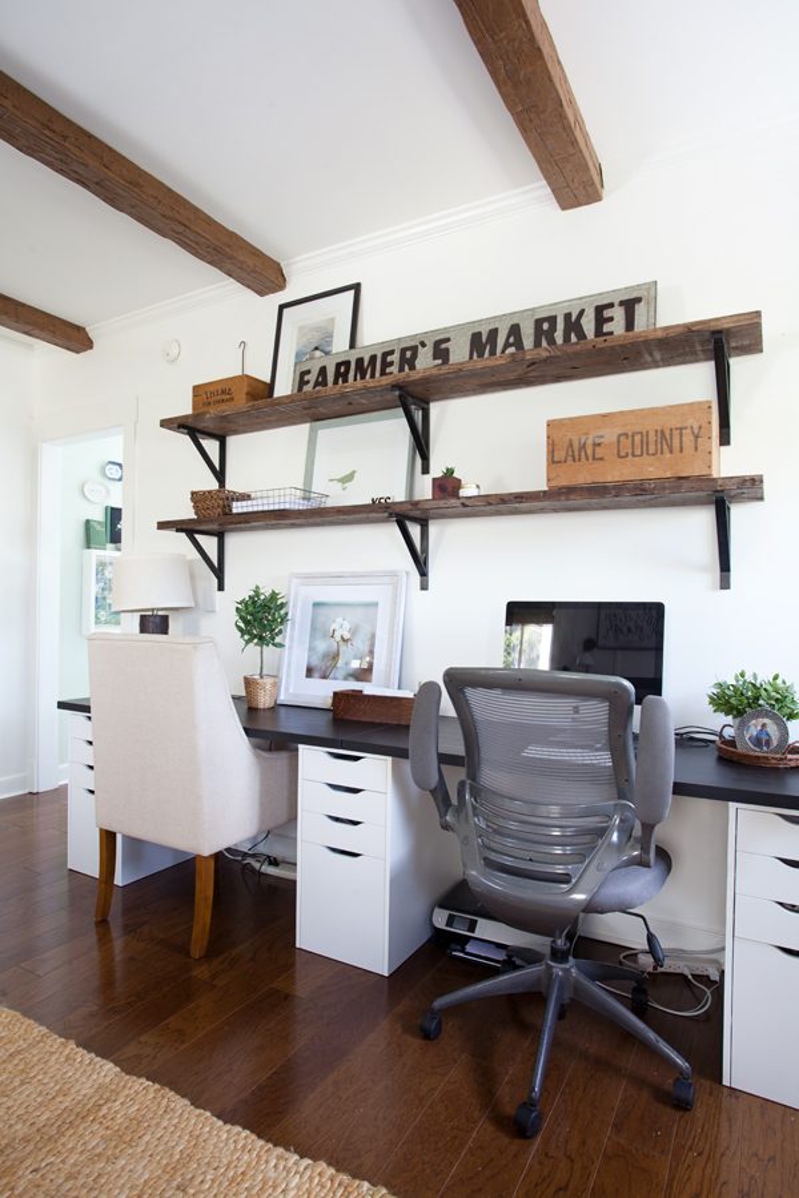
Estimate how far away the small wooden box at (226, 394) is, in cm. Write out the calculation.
Edges: (191, 401), (269, 384)
Physical size ≈ 33.4 cm
Size in the image = √((269 − 191)² + (401 − 384)²) = 80 px
Focal length ≈ 700 px
Depth = focal length × physical size / size in the image = 700 × 33.4 / 80 = 292.2 cm
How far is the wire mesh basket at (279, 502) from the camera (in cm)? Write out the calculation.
Edges: (232, 503), (328, 497)
Physical size ≈ 37.4 cm
Size in the image = √((328 − 232)² + (503 − 497)²) = 96 px
Depth = focal length × physical size / size in the image = 700 × 37.4 / 96 = 272.7 cm
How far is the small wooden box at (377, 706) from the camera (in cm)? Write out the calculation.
Edges: (331, 703), (412, 712)
Physical size ≈ 27.5 cm
Size in the image = √((412 − 331)² + (712 − 703)²) = 81 px
Depth = focal length × physical size / size in the image = 700 × 27.5 / 81 = 237.7 cm
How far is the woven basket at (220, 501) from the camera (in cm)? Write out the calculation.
Edges: (191, 504), (250, 498)
Physical size ≈ 24.4 cm
Size in the image = √((250 − 191)² + (504 − 498)²) = 59 px
Depth = focal length × physical size / size in the image = 700 × 24.4 / 59 = 289.5 cm
